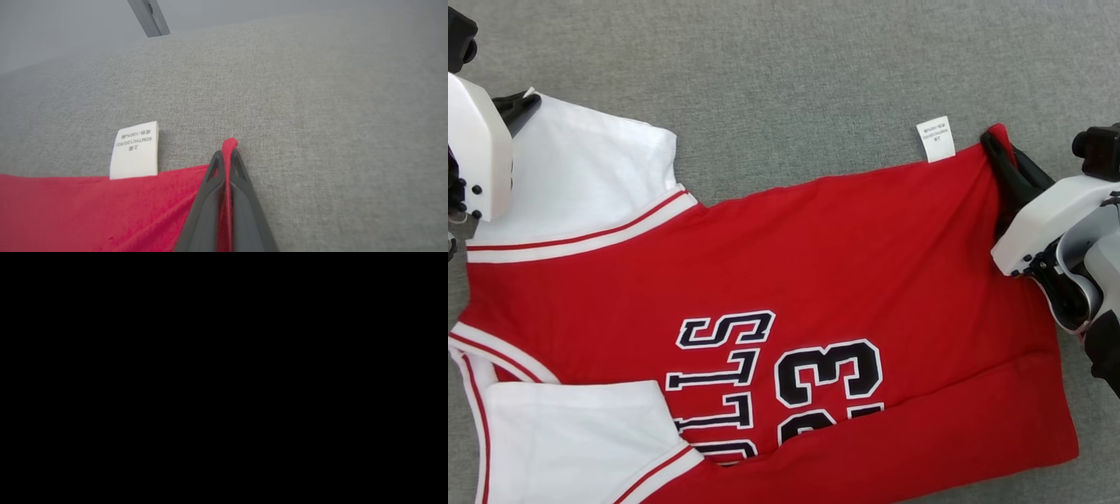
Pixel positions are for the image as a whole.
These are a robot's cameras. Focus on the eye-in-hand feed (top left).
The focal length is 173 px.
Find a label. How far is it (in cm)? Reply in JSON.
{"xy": [134, 150], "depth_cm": 9.6}
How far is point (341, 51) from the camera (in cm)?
12.1
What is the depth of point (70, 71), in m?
0.189
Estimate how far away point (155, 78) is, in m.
0.139
